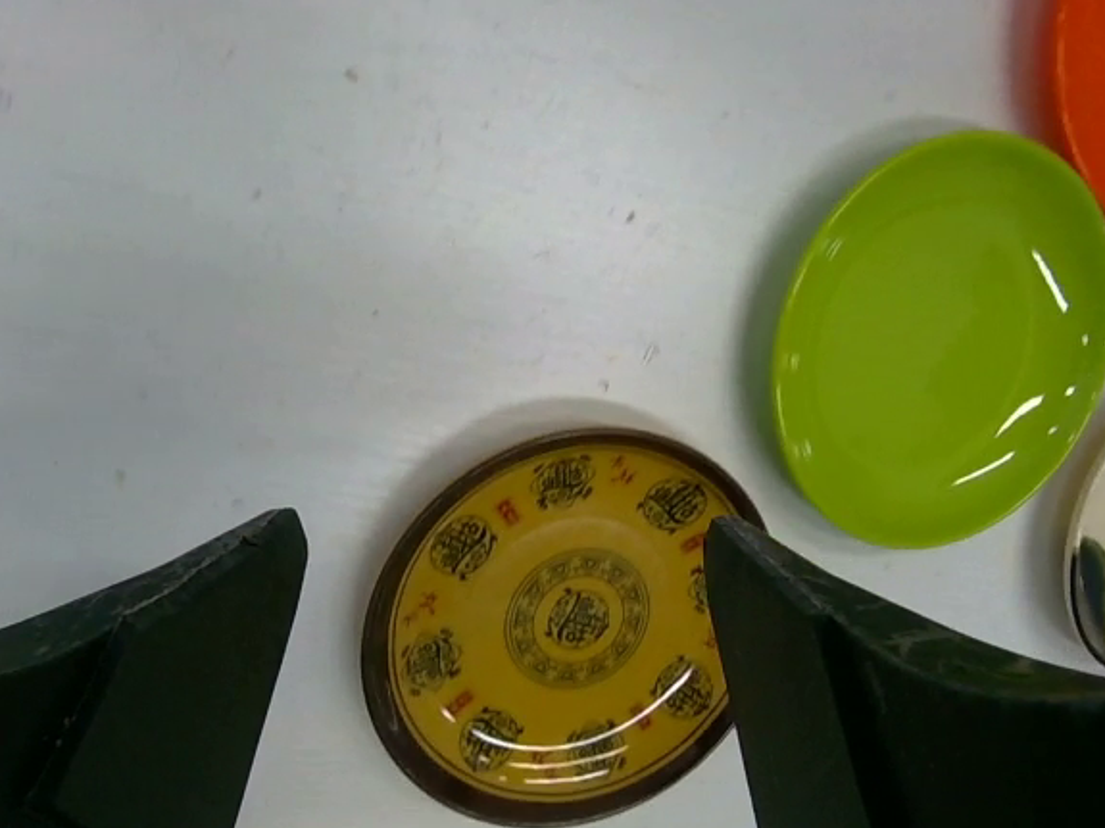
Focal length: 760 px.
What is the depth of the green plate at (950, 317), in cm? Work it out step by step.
Physical span: about 14.9 cm
Opposite edges: (849, 531), (1040, 148)
Apparent span = sqrt((1040 - 849)^2 + (531 - 148)^2) = 428 px
Depth = focal length * physical span / apparent span = 760 * 14.9 / 428 = 26.5 cm
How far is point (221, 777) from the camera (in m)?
0.11
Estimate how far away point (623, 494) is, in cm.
26.3
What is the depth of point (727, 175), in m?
0.25
